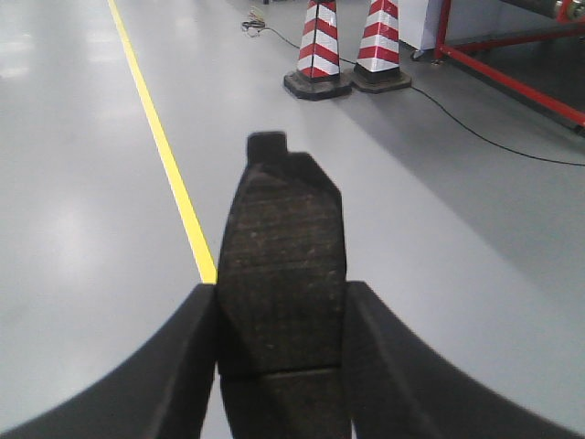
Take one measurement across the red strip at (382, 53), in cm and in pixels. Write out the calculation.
True size ≈ 23.7 cm
Endpoints: (360, 51), (399, 56)
Apparent size = sqrt((399 - 360)^2 + (56 - 51)^2) = 39 px
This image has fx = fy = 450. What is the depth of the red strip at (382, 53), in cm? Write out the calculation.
Distance from the camera = focal length * true size / apparent size = 450 * 23.7 / 39 = 273.5 cm
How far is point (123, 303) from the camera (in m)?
1.432
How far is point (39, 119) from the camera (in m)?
2.443
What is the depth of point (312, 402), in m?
0.124
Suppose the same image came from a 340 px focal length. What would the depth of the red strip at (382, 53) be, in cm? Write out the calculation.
Distance from the camera = focal length * true size / apparent size = 340 * 23.7 / 39 = 206.6 cm
